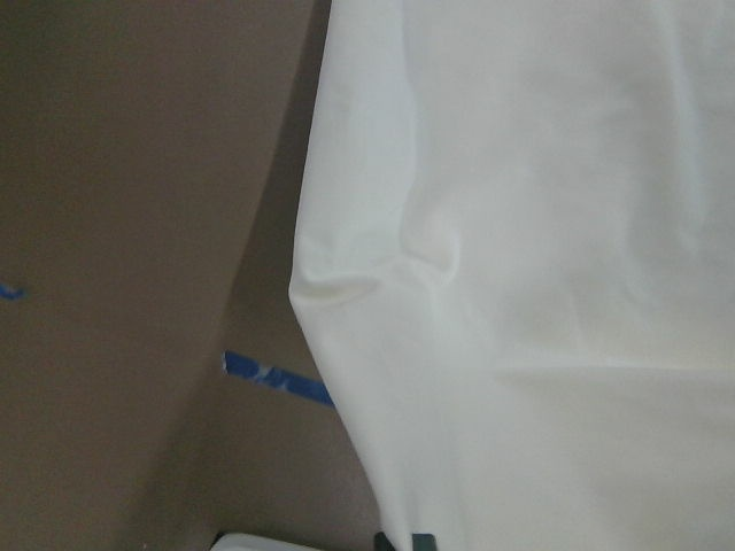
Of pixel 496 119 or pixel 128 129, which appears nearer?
pixel 128 129

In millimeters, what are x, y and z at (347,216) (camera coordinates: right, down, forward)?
(-11, -32, 274)

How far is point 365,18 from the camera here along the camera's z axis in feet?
0.867

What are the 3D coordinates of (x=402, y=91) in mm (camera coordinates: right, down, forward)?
(18, -96, 273)

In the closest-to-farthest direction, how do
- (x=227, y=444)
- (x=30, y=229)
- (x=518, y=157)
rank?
(x=30, y=229) → (x=227, y=444) → (x=518, y=157)

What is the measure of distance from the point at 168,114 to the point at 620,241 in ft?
0.842

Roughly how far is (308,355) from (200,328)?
0.181 ft

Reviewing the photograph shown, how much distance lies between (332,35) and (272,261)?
0.115m

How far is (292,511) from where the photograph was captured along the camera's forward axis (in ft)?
0.927

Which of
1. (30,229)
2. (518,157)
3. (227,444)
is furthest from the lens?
(518,157)

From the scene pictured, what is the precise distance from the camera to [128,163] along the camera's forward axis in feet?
0.818

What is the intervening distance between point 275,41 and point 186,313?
0.454 ft

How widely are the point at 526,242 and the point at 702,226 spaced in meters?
0.110

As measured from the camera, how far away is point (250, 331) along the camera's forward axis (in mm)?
268

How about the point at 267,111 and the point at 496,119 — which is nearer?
the point at 267,111

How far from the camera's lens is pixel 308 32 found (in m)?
0.259

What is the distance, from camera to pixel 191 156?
255 millimetres

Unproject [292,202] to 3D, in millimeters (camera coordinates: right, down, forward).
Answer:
(-38, -38, 266)

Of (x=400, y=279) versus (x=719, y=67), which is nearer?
(x=400, y=279)

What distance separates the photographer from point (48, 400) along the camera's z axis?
253 millimetres

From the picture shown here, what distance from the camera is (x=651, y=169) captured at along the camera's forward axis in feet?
1.029

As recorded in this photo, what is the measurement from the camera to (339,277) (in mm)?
268

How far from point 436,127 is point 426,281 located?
0.081 metres
